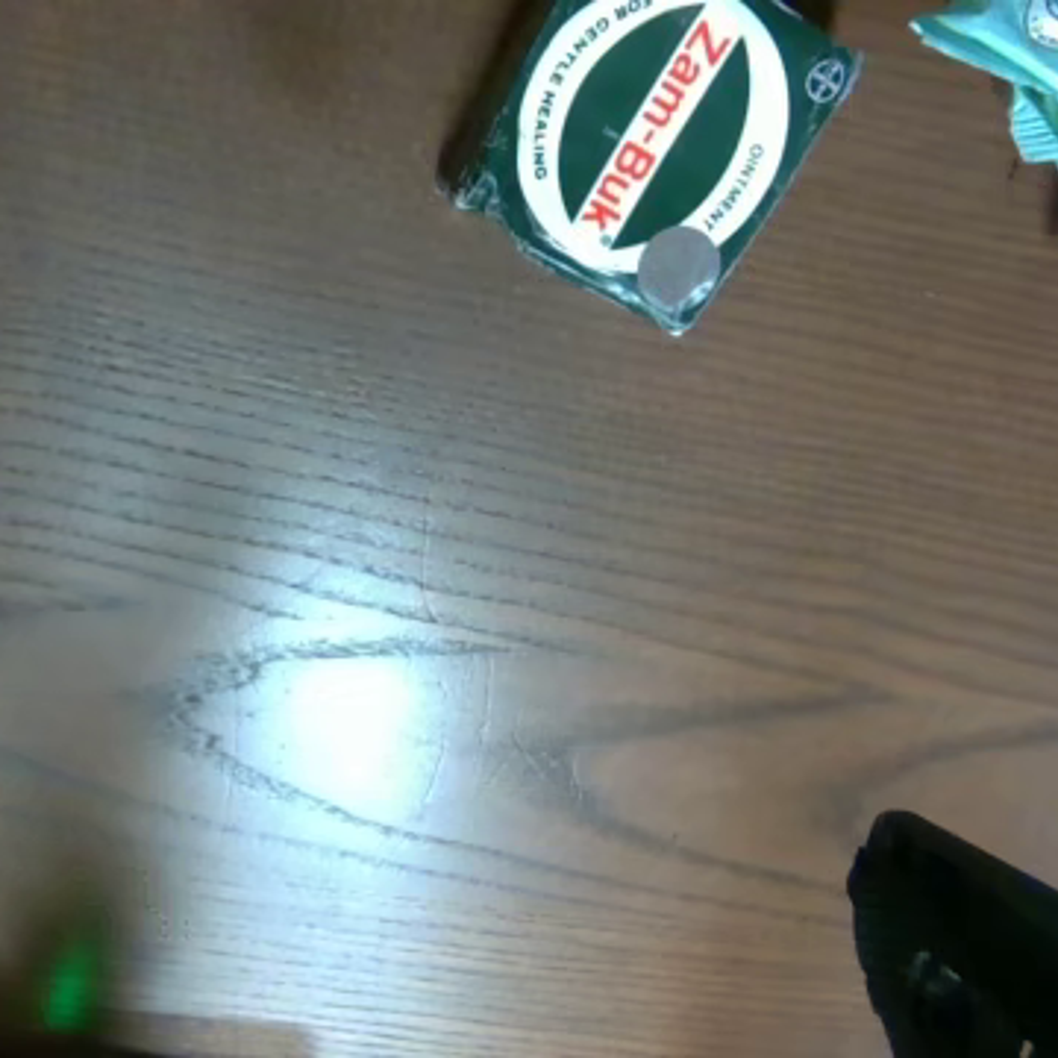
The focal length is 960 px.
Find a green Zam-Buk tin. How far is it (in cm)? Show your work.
Pixel: (636, 148)
Edge pixels: (529, 48), (772, 204)
Size in the image = sqrt((772 - 529)^2 + (204 - 48)^2) = 289 px
Actual size ≈ 5.9 cm
Distance = focal length * actual size / size in the image = 960 * 5.9 / 289 = 19.6 cm
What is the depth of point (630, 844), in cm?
30.6
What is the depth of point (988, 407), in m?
0.244
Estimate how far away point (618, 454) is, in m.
0.247
